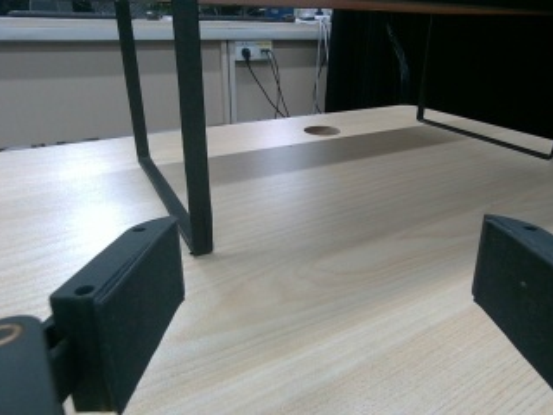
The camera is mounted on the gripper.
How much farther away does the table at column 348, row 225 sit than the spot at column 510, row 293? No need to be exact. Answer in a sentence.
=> The additional distance from the camera to the table at column 348, row 225, beyond the spot at column 510, row 293, is 0.26 m.
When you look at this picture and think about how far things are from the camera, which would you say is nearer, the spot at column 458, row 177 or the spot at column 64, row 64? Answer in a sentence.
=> Comparing the spot at column 458, row 177 and the spot at column 64, row 64, the smaller distance from the camera belongs to the spot at column 458, row 177.
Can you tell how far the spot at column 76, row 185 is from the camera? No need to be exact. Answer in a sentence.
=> Looking through the camera, the spot at column 76, row 185 is about 0.41 m away.
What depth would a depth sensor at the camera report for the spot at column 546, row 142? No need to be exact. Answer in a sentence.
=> Seen from the camera, the spot at column 546, row 142 lies at a depth of 0.60 m.
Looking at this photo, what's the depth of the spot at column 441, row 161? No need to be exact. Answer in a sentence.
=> The spot at column 441, row 161 has a depth from the camera of 0.50 m.
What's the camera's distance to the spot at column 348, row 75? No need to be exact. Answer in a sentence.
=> Looking through the camera, the spot at column 348, row 75 is about 1.47 m away.
